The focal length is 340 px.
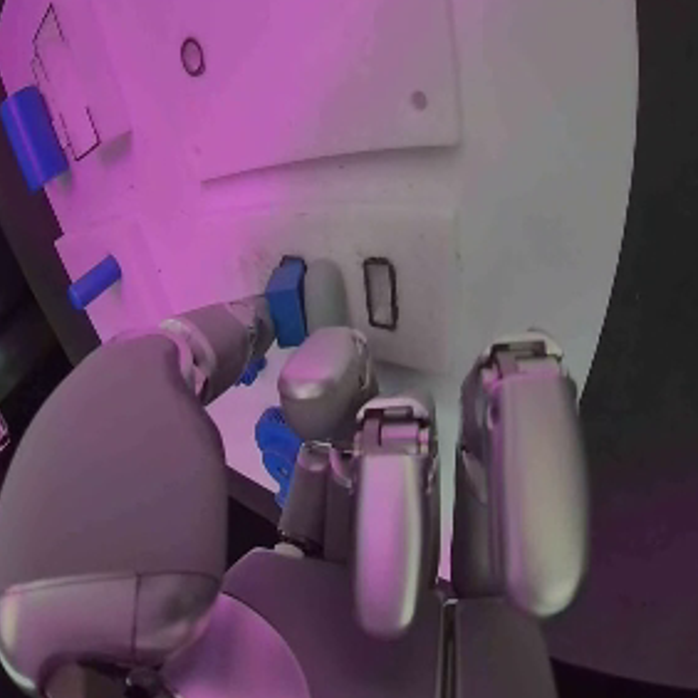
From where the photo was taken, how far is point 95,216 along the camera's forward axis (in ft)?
0.61

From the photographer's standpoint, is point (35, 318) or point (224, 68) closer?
point (224, 68)

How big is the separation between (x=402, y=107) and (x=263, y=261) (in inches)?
3.08

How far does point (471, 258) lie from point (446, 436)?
6.8 centimetres

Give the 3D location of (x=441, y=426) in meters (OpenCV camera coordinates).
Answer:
(0.041, 0.027, 0.144)

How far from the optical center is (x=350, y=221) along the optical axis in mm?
112

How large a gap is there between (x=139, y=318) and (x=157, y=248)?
63mm

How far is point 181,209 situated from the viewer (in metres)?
0.15

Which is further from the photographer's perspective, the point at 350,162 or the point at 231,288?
the point at 231,288

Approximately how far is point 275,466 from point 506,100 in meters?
0.19

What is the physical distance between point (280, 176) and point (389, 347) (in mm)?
67

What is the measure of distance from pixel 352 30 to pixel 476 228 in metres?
0.06

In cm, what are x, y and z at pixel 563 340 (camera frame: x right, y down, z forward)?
(7.3, -0.3, 10.2)

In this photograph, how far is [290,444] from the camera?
19.0 centimetres

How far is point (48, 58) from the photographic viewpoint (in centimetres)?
10.2

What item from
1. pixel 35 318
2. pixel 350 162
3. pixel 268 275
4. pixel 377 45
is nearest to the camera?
pixel 377 45

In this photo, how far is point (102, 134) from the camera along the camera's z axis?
121 millimetres

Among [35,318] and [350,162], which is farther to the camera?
[35,318]

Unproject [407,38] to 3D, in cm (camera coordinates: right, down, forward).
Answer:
(1.9, -6.5, 7.5)

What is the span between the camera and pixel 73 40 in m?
0.10

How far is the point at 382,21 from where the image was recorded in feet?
0.24

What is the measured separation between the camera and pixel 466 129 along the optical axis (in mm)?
84

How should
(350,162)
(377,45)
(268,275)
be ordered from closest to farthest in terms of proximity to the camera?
(377,45) → (350,162) → (268,275)
